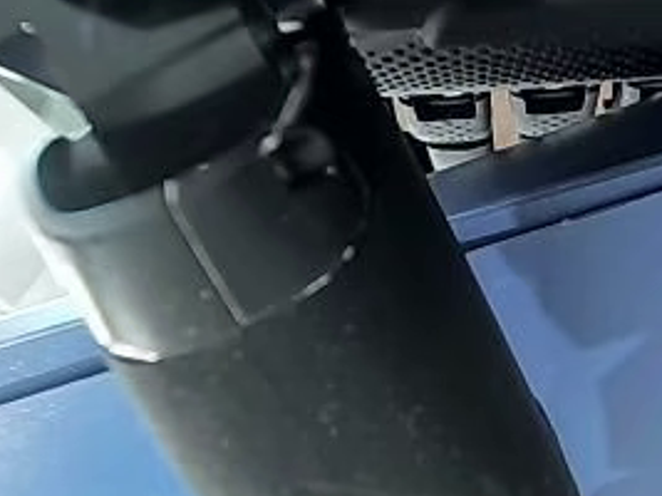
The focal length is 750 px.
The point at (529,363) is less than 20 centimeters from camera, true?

yes

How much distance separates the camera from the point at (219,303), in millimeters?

64 millimeters

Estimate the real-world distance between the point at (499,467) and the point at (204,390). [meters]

0.029 meters

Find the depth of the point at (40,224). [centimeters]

6.6 centimeters

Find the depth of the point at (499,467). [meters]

0.072 meters

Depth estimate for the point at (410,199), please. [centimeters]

6.8 centimeters

